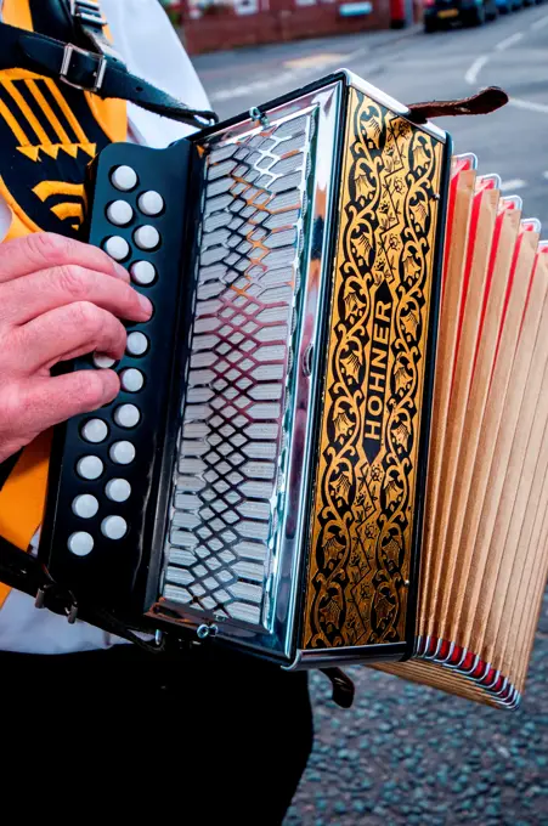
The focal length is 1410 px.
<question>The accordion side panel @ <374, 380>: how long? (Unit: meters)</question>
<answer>0.270 meters.</answer>
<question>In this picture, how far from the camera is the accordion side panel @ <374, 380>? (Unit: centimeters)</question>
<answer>71.7 centimeters or so.</answer>
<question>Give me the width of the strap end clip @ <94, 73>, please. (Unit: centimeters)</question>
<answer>About 2.5 centimeters across.</answer>
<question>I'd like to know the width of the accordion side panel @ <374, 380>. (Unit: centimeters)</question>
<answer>About 4.9 centimeters.</answer>
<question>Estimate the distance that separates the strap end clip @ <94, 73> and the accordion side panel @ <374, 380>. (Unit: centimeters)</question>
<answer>Approximately 21.5 centimeters.</answer>
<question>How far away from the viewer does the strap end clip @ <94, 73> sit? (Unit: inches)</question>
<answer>The depth is 28.8 inches.</answer>
